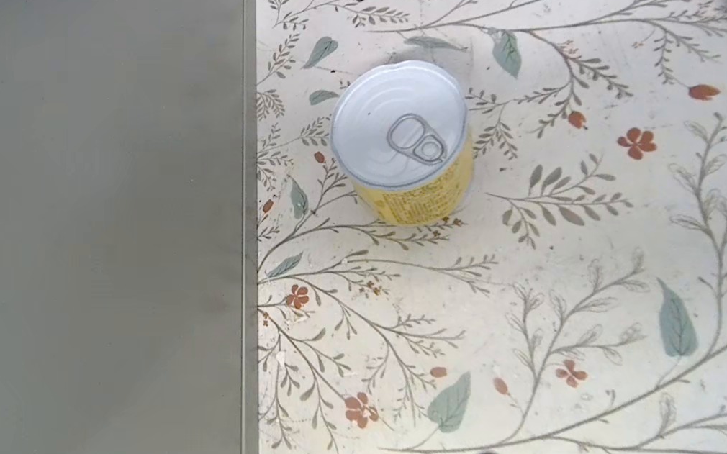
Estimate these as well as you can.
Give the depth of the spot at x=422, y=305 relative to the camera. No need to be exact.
0.31 m.
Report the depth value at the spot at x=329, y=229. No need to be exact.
0.34 m.
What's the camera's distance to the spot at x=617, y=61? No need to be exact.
0.33 m.
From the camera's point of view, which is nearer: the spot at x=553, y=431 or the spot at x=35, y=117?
The spot at x=35, y=117.
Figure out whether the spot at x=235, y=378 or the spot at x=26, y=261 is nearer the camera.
The spot at x=26, y=261.
